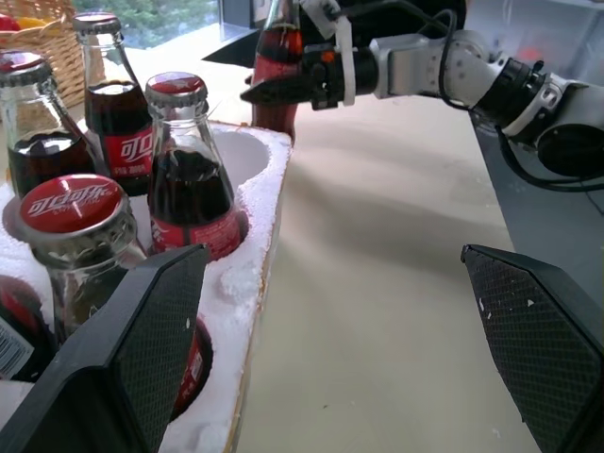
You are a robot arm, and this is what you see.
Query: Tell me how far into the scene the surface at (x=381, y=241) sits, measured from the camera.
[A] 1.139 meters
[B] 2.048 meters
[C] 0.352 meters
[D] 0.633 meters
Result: [C] 0.352 meters
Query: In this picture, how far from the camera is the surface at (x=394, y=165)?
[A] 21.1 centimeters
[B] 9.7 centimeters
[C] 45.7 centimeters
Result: [C] 45.7 centimeters
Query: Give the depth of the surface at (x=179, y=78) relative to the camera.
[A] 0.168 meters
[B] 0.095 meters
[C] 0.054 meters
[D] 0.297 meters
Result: [A] 0.168 meters
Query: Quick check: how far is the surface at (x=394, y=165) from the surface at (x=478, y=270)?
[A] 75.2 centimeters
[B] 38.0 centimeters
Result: [B] 38.0 centimeters
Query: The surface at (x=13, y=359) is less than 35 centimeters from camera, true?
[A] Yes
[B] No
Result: [A] Yes
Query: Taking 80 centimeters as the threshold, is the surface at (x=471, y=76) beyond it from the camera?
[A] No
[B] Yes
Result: [A] No
